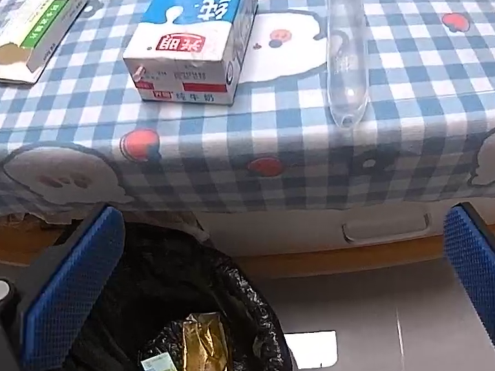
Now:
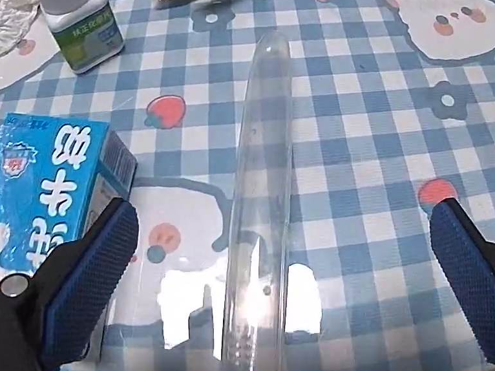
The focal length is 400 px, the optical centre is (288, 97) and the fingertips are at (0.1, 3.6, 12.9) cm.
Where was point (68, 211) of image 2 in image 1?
out of view
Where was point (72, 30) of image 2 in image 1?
out of view
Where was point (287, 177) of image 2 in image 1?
[360, 6]
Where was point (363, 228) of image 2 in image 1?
[408, 31]
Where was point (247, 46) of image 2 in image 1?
out of view
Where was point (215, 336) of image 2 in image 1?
[320, 80]
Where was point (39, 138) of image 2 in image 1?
out of view
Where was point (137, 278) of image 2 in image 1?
[261, 57]
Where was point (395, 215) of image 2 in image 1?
[428, 27]
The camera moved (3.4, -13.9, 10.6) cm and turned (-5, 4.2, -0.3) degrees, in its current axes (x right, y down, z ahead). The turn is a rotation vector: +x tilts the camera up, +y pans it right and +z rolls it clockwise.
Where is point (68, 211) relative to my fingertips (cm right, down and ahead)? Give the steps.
Same point in image 1: out of view, so can't triangulate
Estimated depth ≈ 14.1 cm
Right of the camera ≈ -9.0 cm
Down from the camera ≈ 4.7 cm
From the fingertips = (right, down, depth) - fingertips = (-9.0, 4.7, 14.1) - (0.1, 3.6, 12.9) = (-9.1, 1.1, 1.2) cm
Between the fingers? no
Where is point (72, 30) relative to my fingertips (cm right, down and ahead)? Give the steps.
Same point in image 1: out of view, so can't triangulate
Estimated depth ≈ 20.7 cm
Right of the camera ≈ -12.6 cm
Down from the camera ≈ -4.0 cm
From the fingertips = (right, down, depth) - fingertips = (-12.6, -4.0, 20.7) - (0.1, 3.6, 12.9) = (-12.7, -7.6, 7.8) cm
Between the fingers? no
